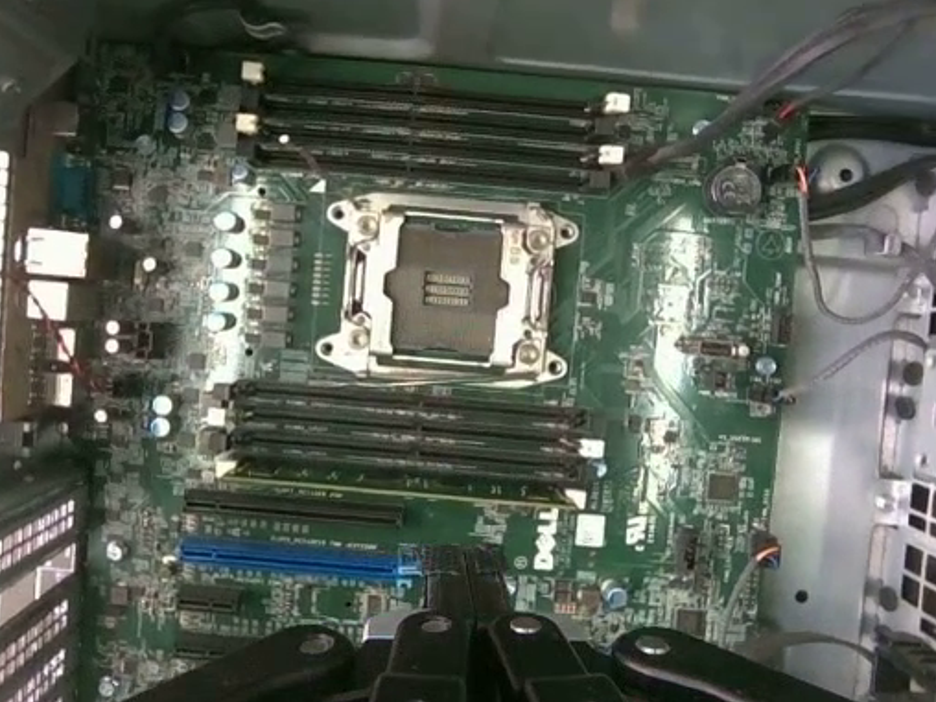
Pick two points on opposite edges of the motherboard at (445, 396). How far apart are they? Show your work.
Real span: about 28.7 cm
Opposite edges: (91, 375), (777, 417)
Span in pixels = sqrt((777 - 91)^2 + (417 - 375)^2) = 687 px
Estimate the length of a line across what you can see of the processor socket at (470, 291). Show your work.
Real span: about 8.4 cm
Opposite edges: (344, 282), (550, 297)
Span in pixels = sqrt((550 - 344)^2 + (297 - 282)^2) = 207 px
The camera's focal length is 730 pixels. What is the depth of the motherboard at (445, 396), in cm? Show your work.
Distance from the camera = focal length * real span / span in pixels = 730 * 28.7 / 687 = 30.5 cm
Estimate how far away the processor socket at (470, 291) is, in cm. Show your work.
Distance from the camera = focal length * real span / span in pixels = 730 * 8.4 / 207 = 29.6 cm
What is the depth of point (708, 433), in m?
0.301
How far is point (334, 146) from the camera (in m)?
0.298
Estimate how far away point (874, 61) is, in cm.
25.4
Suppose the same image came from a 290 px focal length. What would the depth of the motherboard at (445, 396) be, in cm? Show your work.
Distance from the camera = focal length * real span / span in pixels = 290 * 28.7 / 687 = 12.1 cm
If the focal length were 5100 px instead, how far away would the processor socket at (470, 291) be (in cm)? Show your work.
Distance from the camera = focal length * real span / span in pixels = 5100 * 8.4 / 207 = 207.0 cm
